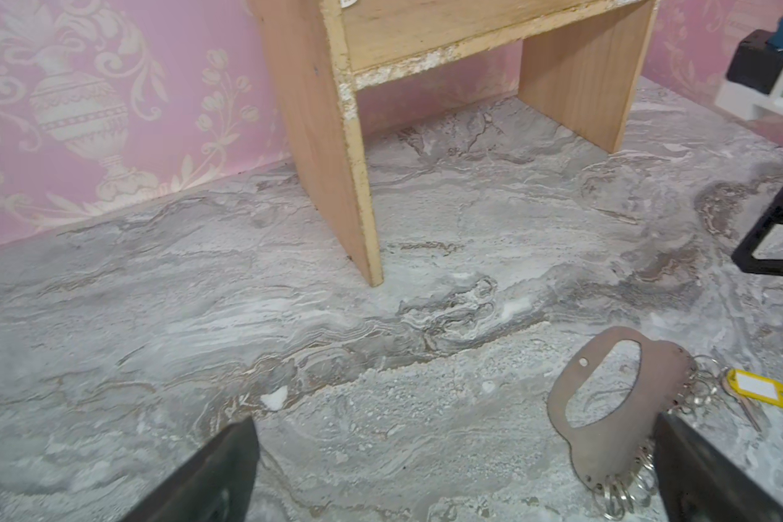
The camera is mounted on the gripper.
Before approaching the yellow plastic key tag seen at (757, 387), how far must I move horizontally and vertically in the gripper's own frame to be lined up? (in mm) right by 260 mm, down by 201 mm
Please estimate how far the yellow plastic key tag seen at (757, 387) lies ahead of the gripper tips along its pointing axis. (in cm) approx. 18 cm
